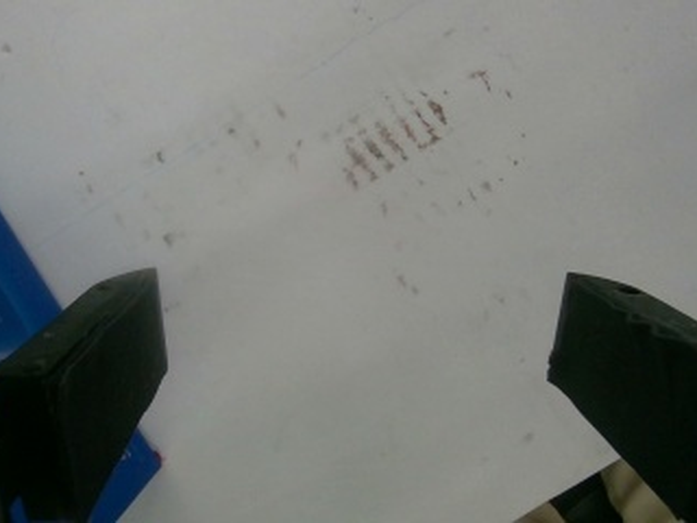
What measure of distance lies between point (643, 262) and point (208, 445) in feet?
0.956

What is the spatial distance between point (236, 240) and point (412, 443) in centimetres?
16.6

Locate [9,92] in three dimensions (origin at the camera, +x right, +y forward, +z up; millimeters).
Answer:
(-213, 276, 106)

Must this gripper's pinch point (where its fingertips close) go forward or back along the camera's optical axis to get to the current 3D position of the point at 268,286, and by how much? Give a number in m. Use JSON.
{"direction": "forward", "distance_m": 0.175}

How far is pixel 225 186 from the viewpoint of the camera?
28.6cm

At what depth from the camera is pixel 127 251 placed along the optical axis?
282 mm

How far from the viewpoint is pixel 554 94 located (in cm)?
29.9

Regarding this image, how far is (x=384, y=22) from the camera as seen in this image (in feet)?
0.957

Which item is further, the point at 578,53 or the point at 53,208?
the point at 578,53

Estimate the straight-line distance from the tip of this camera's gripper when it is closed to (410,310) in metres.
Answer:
0.186

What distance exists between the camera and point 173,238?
0.284m

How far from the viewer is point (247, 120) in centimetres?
28.7

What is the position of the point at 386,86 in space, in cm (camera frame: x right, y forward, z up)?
(2.3, 29.2, 10.8)

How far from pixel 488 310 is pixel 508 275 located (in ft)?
0.080

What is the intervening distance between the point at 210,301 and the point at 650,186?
279mm

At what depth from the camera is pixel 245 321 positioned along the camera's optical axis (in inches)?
11.32

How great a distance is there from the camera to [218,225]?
0.286 m

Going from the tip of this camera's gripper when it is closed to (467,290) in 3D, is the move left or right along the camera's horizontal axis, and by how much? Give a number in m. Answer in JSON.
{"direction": "right", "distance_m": 0.071}

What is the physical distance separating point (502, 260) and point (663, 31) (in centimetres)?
17.0

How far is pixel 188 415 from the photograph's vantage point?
0.937 feet

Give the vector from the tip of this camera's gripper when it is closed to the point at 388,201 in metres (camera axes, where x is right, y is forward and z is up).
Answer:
(0.023, 0.180, 0.043)

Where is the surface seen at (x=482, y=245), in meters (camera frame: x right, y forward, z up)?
(0.081, 0.297, 0.010)

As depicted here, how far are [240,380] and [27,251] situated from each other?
15.6 centimetres
